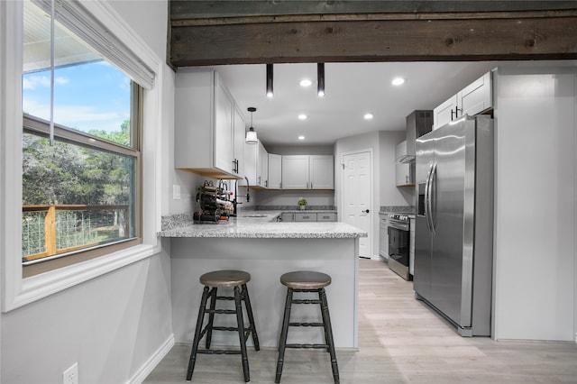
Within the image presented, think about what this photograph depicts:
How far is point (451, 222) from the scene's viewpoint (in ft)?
8.08

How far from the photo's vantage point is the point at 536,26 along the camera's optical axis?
81.0 inches

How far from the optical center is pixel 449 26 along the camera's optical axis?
2.08 meters

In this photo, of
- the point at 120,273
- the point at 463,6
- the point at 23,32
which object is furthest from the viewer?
the point at 463,6

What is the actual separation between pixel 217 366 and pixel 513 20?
3.22 meters

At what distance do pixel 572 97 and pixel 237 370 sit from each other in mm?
3210

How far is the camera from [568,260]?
2.22 metres

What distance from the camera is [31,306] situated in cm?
103

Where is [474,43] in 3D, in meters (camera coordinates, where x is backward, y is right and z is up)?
(-2.07, 1.36, 1.08)

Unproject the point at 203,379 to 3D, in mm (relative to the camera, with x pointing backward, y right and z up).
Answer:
(-1780, -535, -1175)

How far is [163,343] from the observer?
2021 mm

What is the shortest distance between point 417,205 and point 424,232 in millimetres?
314

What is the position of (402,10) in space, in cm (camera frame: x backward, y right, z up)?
(-208, 84, 133)

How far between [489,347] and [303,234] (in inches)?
68.8

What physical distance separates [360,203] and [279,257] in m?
3.71

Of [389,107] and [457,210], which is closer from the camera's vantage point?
[457,210]

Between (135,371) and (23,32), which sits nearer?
(23,32)

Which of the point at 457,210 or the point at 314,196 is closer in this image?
the point at 457,210

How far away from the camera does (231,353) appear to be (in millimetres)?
1757

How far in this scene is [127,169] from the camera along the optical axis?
1.78m

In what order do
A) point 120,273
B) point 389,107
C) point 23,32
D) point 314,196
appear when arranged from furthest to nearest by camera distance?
point 314,196, point 389,107, point 120,273, point 23,32

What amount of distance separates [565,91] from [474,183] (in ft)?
3.21

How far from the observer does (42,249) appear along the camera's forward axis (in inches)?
45.5
